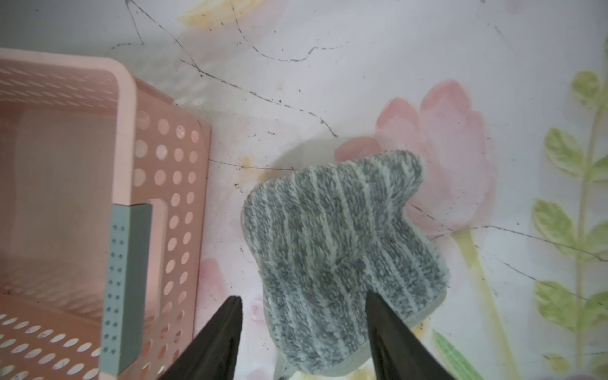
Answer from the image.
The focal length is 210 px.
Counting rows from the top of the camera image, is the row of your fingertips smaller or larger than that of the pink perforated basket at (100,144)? larger
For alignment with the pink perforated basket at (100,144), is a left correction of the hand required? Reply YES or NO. YES
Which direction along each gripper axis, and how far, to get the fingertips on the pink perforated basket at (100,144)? left 19.5 centimetres, up 3.0 centimetres, forward 13.5 centimetres
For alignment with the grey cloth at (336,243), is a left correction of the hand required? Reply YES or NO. NO
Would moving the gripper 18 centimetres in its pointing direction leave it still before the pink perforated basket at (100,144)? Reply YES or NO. NO
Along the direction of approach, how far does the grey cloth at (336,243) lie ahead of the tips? roughly 3.0 centimetres
